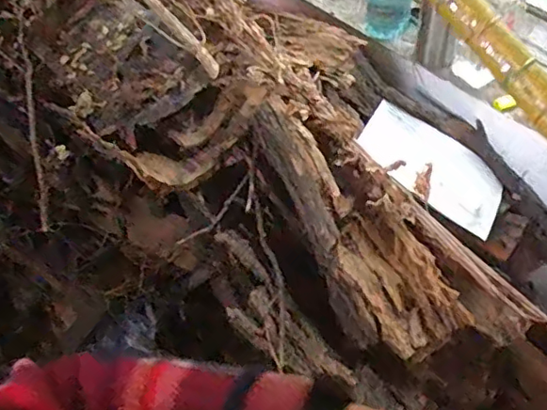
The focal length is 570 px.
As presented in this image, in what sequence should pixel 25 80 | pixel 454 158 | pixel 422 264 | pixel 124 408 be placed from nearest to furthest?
pixel 124 408 < pixel 422 264 < pixel 454 158 < pixel 25 80

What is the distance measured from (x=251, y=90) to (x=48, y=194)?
461mm

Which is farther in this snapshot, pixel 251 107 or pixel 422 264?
pixel 251 107

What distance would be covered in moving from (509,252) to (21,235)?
0.887 m

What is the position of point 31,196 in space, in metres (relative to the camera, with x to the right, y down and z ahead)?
(-0.460, -0.017, 1.091)

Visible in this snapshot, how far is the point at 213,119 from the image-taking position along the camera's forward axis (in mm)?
909

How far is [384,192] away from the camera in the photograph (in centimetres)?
78.6

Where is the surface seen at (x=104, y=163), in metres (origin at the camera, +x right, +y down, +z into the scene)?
(-0.325, -0.081, 1.102)

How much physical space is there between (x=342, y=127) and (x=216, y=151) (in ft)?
0.701

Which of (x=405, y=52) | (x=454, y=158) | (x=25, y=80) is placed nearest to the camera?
(x=454, y=158)

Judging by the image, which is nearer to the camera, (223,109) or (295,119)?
(295,119)

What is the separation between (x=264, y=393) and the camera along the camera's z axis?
295mm

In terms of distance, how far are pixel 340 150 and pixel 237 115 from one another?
197mm

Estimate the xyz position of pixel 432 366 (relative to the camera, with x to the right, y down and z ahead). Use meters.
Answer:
(0.281, 0.285, 0.998)

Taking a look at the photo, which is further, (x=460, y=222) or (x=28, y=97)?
(x=28, y=97)

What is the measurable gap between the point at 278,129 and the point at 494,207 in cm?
34.5

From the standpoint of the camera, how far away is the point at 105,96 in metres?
0.935

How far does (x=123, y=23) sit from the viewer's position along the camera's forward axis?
100.8 cm

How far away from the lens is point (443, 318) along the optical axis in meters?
0.769

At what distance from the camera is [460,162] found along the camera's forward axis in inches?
34.13

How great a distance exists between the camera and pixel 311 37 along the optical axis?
0.925m

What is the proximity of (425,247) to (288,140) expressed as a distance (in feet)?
0.786

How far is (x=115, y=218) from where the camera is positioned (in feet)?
3.837
